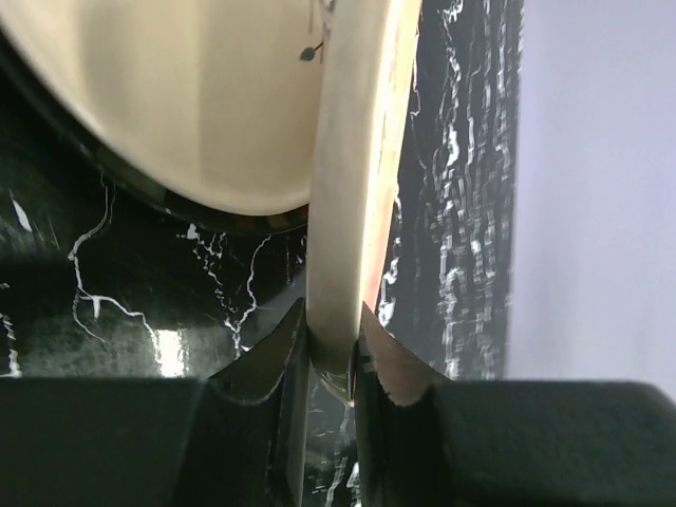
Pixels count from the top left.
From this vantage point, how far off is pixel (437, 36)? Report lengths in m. 0.386
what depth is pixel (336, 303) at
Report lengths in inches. 4.0
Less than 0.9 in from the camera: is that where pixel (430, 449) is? nope
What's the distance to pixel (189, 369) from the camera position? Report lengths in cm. 20.0
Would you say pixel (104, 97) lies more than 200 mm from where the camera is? nope
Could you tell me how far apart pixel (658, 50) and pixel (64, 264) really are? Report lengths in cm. 71.0
